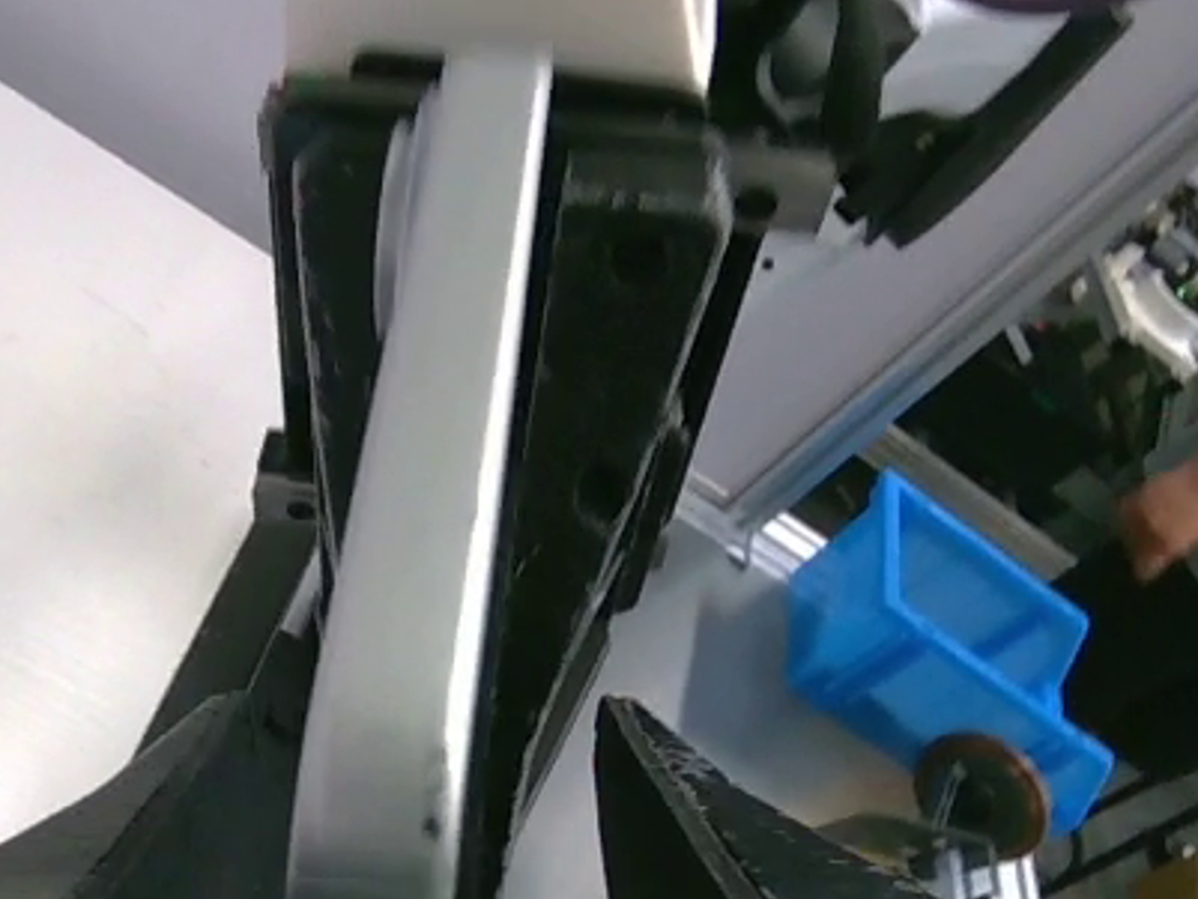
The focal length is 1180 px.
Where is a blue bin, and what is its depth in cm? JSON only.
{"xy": [924, 634], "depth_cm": 75.2}
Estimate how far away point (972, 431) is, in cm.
267.9
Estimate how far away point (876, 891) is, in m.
0.085
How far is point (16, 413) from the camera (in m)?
0.615
